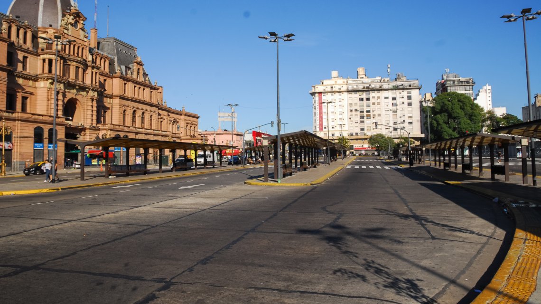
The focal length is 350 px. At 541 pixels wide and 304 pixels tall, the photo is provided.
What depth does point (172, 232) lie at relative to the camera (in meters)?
8.05

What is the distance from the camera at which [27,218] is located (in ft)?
32.3

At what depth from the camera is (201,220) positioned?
31.5 feet

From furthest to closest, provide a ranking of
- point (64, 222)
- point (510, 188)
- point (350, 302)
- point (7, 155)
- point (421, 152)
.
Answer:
point (421, 152), point (7, 155), point (510, 188), point (64, 222), point (350, 302)

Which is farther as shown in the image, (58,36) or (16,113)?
(16,113)

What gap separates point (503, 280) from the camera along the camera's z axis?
181 inches

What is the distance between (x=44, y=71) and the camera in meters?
49.3

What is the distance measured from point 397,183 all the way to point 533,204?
10.9m

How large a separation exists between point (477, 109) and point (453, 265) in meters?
80.1

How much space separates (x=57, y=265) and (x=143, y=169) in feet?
96.5

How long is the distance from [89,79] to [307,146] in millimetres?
38604

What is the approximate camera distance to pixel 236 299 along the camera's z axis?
4.18 metres

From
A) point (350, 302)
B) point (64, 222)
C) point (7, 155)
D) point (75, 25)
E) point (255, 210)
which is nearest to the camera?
point (350, 302)

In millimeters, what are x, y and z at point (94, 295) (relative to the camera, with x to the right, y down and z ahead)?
(-2187, 1781, 4312)

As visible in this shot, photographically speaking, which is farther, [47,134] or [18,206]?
[47,134]

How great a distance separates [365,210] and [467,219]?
2.87 m

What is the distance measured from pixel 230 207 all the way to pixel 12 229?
6098 mm

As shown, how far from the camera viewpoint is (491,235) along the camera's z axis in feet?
24.8

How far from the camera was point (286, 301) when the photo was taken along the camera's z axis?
163 inches

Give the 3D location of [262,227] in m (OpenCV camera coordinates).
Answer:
(-0.19, 1.85, 8.55)

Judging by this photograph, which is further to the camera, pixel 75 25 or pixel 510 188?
pixel 75 25

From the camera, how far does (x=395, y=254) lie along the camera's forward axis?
612cm

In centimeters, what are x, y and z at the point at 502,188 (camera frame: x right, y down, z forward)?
(1094, 171, 1638)
